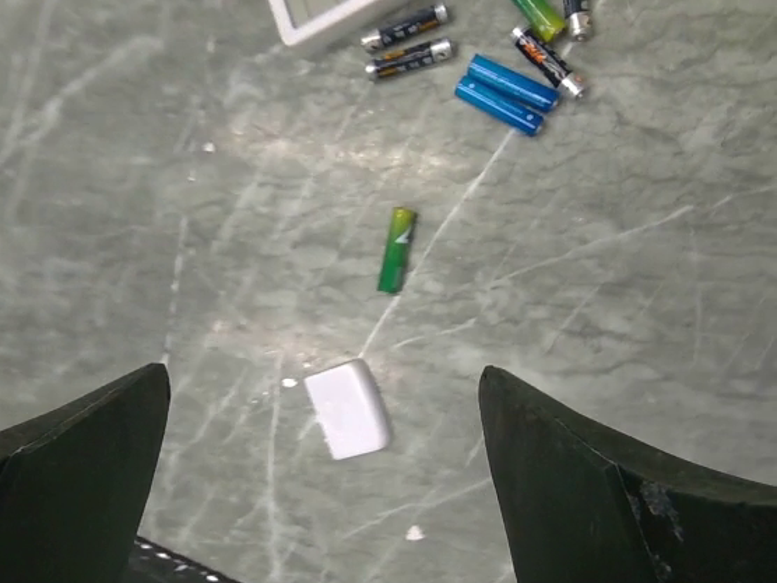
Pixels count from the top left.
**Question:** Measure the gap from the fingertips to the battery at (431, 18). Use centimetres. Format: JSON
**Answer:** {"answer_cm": 20.0}

